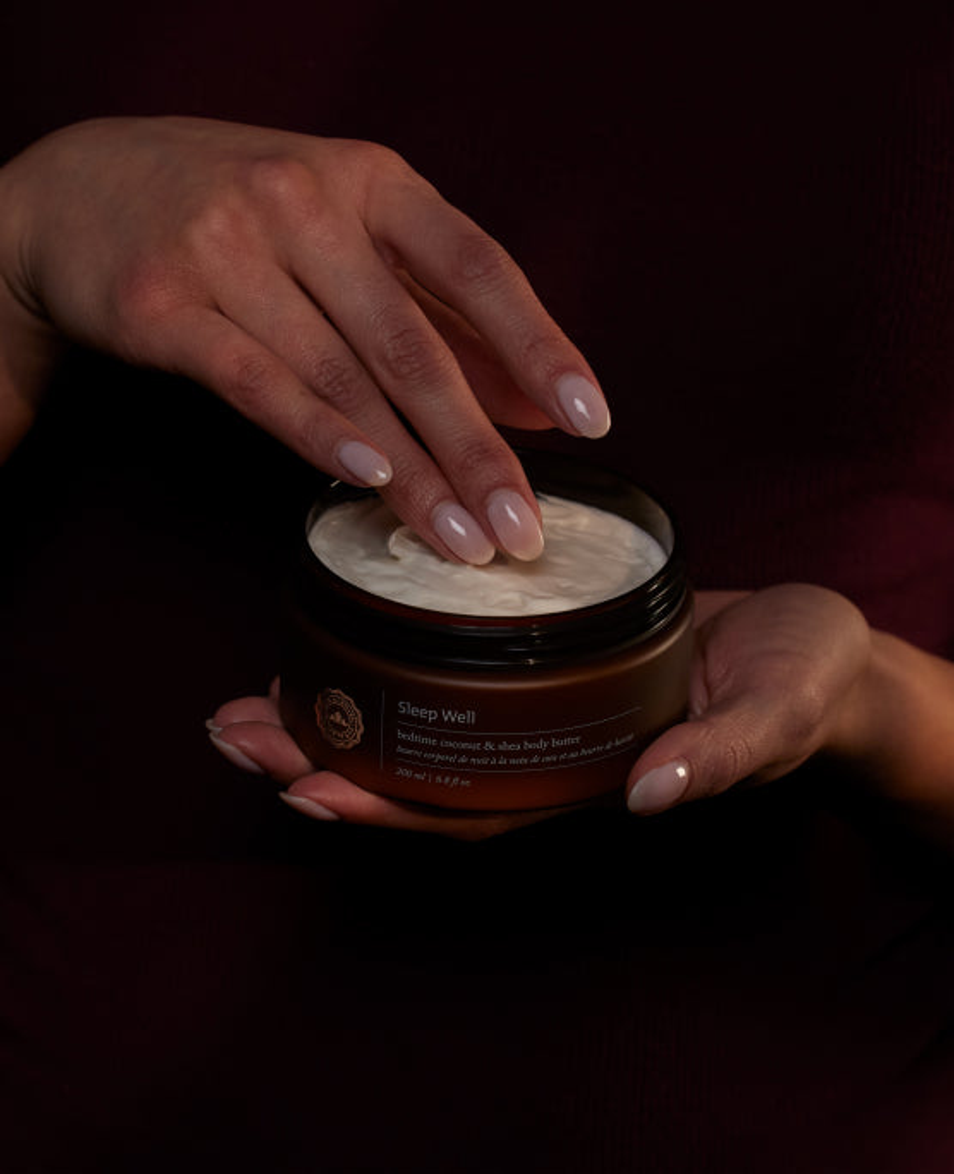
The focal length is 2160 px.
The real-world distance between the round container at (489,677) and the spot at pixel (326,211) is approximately 0.123 m.
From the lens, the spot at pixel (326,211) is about 0.527 m away.
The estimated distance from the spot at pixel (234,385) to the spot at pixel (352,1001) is 0.186 m.
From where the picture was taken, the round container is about 0.496 m away.
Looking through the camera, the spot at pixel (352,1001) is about 0.601 m away.
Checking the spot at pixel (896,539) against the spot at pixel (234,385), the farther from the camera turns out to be the spot at pixel (896,539).
